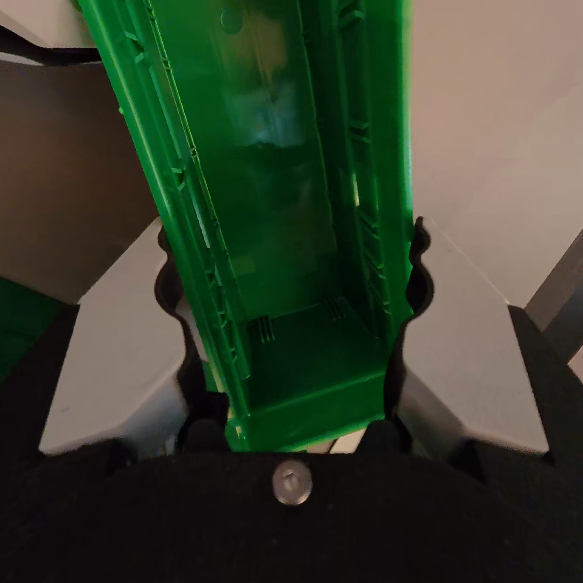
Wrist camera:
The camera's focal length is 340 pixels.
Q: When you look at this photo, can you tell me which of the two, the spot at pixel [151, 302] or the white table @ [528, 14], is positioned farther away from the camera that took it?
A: The white table @ [528, 14].
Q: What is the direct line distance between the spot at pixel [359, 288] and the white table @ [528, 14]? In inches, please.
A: 9.2 inches.
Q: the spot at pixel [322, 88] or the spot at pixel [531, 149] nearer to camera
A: The spot at pixel [322, 88].
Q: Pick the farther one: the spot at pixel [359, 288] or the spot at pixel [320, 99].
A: The spot at pixel [359, 288].
